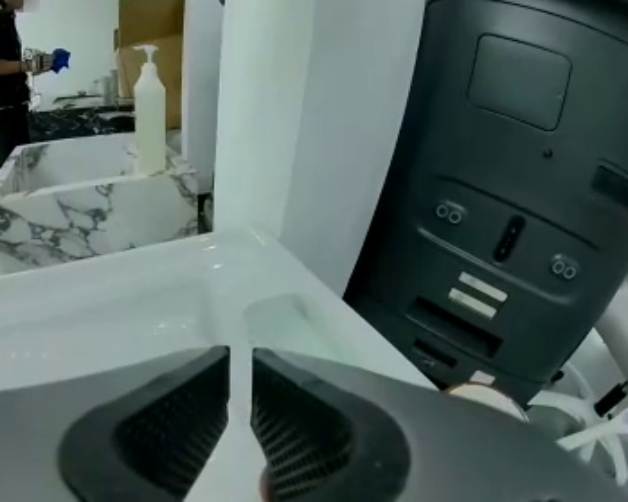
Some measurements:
Q: Depth of the surface at 475,272 from the viewer (centimetres)? A rough figure will do.
A: 51 centimeters
Q: In three-dimensional space, how far apart are the surface at 475,272 and the surface at 251,159 (centimetres)? A rough figure will do.
A: 46 centimeters
Q: What is the distance between the camera and the surface at 251,159 (centimetres)? A rough figure will do.
A: 37 centimeters
Q: How far is the surface at 40,215 from me, looking through this camera (centimetres)? A rough figure will do.
A: 34 centimeters
Q: Which is farther from the spot the photo was taken from, the surface at 254,110 or the surface at 215,74?
A: the surface at 215,74
Q: How far back from the lens is the surface at 6,272 (centimetres)? A rough figure will do.
A: 33 centimeters
Q: Say whether the surface at 170,22 is located less than 48 centimeters from the camera that shot this. Answer yes or no.
A: no
